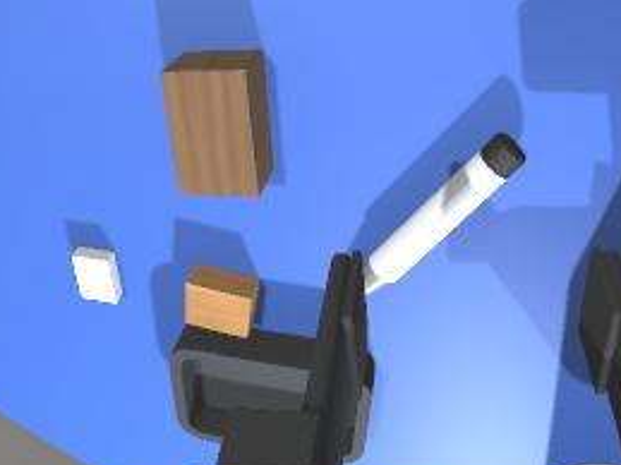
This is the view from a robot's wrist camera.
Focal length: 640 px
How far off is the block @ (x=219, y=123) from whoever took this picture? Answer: 24.0 cm
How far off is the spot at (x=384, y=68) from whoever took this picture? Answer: 24.3 cm
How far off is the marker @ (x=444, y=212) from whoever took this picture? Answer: 25.4 cm
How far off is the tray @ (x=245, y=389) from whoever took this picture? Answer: 35.1 cm
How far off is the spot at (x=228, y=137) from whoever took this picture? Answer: 24.2 cm
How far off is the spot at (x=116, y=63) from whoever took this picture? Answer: 26.3 cm
